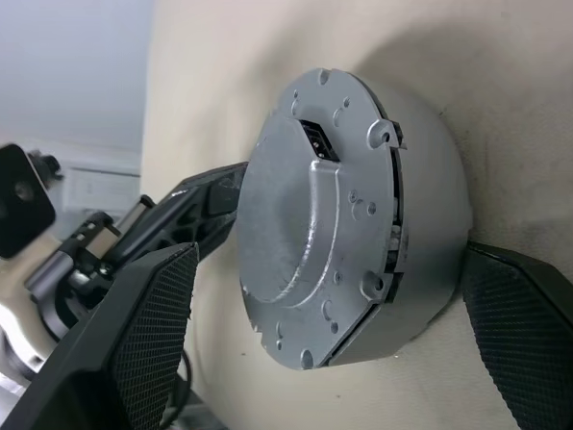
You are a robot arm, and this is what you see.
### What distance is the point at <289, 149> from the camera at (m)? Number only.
0.109

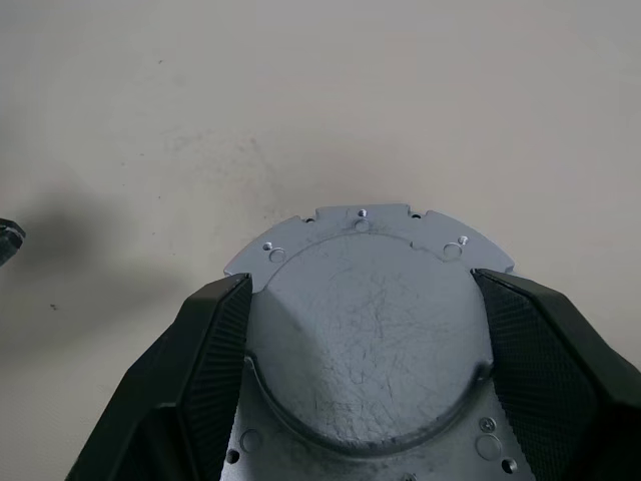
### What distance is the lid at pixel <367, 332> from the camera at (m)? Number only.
0.090

